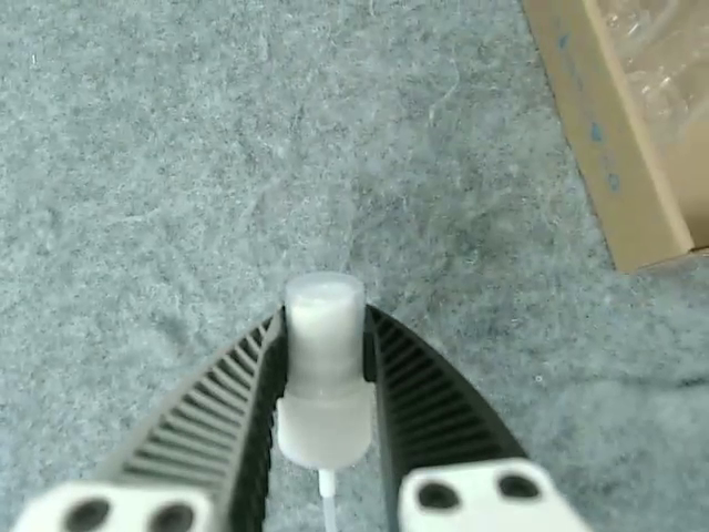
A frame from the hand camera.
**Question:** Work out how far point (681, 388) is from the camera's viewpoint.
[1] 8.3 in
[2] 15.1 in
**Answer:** 1

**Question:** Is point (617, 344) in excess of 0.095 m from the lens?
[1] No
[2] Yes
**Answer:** 2

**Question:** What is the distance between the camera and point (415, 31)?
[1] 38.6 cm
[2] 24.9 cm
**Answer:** 2

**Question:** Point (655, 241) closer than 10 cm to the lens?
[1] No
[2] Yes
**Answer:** 1

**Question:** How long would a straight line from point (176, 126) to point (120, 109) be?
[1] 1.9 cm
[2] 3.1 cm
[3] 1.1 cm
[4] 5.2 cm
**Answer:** 2

